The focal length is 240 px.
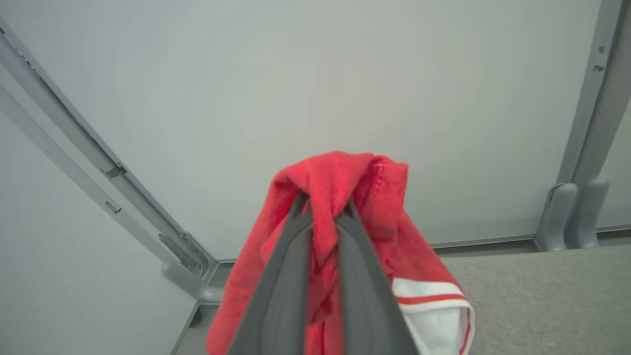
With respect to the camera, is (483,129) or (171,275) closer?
(483,129)

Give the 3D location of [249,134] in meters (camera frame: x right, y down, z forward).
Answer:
(-0.139, -0.073, 0.499)

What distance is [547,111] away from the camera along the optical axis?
380mm

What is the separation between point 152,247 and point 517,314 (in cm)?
76.2

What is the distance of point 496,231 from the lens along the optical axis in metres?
0.55

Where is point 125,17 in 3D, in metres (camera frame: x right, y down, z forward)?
(-0.326, -0.260, 0.391)

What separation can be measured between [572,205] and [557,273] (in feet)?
1.15

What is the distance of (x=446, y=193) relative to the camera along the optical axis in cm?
51.0

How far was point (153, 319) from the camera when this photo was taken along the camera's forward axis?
1.973ft

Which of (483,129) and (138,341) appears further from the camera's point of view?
(138,341)

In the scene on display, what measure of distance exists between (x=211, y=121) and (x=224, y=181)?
16.4 cm

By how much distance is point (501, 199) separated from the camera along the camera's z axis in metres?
0.50

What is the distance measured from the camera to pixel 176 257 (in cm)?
70.8

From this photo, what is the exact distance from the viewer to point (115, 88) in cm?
47.4

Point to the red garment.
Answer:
(379, 192)

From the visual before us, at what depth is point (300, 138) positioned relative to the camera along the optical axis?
1.596 feet

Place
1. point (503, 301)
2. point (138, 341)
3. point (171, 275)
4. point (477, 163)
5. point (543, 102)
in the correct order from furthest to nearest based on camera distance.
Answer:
point (171, 275), point (138, 341), point (477, 163), point (543, 102), point (503, 301)

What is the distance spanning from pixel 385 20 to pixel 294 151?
0.28m
